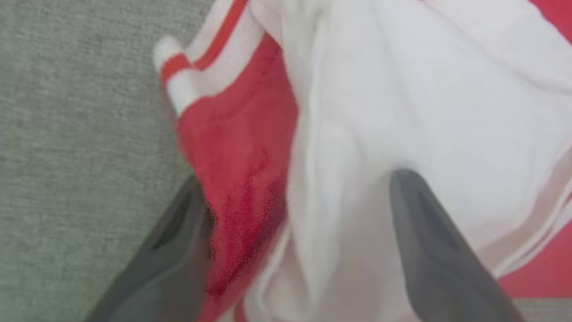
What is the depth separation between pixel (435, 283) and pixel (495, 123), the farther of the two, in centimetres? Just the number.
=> 5.0
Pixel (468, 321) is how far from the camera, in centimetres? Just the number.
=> 7.0
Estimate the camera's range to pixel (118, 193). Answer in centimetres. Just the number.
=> 12.4
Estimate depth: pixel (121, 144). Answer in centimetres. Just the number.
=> 12.4
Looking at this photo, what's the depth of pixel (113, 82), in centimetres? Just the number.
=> 12.3
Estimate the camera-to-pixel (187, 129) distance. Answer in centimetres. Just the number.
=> 12.0
